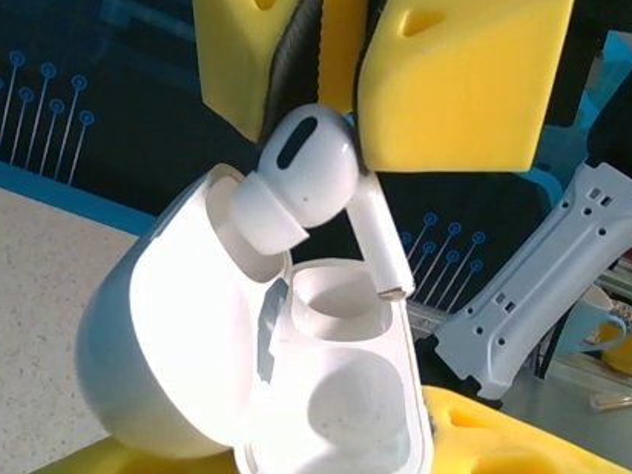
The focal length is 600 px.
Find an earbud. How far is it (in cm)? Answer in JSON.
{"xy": [309, 177], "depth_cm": 8.0}
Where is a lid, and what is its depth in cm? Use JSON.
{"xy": [178, 325], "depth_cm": 6.2}
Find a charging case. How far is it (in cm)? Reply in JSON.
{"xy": [217, 345], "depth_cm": 6.7}
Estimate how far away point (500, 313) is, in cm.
45.0
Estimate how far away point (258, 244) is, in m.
0.083
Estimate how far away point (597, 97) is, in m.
0.720
